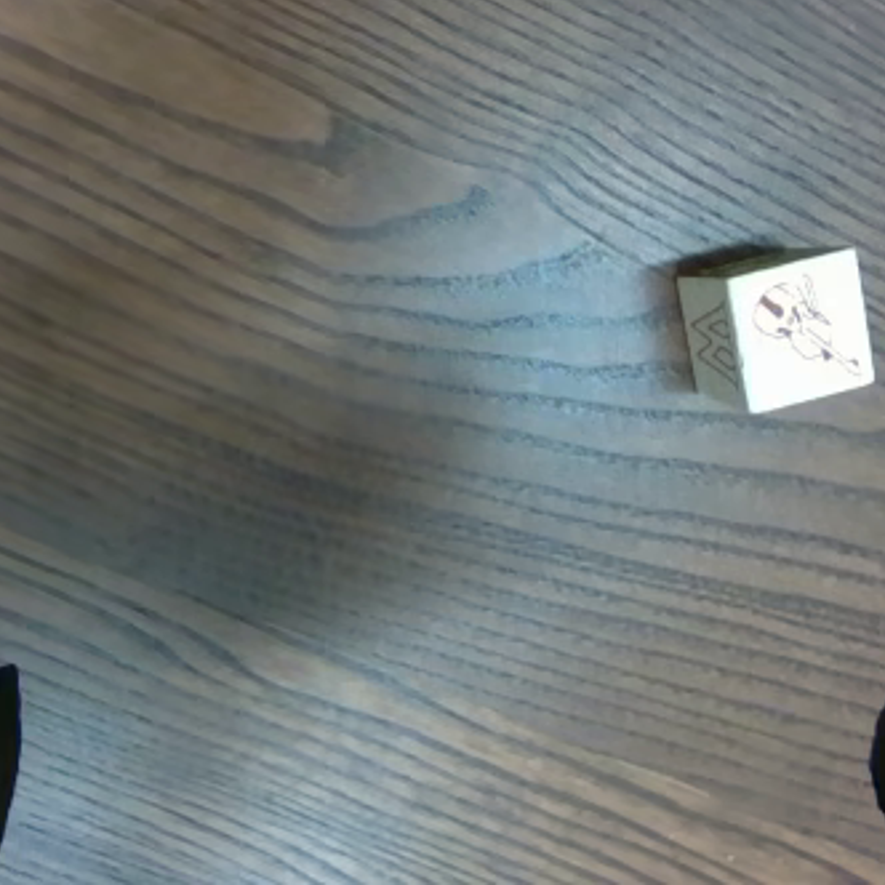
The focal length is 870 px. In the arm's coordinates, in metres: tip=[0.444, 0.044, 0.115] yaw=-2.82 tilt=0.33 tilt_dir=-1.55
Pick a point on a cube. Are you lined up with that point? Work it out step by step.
Cube: pixel (774, 307)
Where the gripper would land: (359, 475)
Gap right in the picture: about 0.088 m
Gap up in the picture: about 0.043 m
Picture right, in the arm's axes = (cos(yaw), sin(yaw)) = (cos(-2.82), sin(-2.82)) = (-0.949, -0.316)
Picture up, in the arm's axes = (-sin(yaw), cos(yaw)) = (0.316, -0.949)
Move = gap right * picture right + gap up * picture up = 0.088 * (-0.949, -0.316) + 0.043 * (0.316, -0.949) = (-0.070, -0.069) m
Goal = tip + move = (0.444, 0.044) + (-0.070, -0.069) = (0.374, -0.025) m
Length of the move = sqrt((-0.070)^2 + (-0.069)^2) = 0.098 m
Lined up (within 0.02 m)? 0.098 >= 0.02, so no
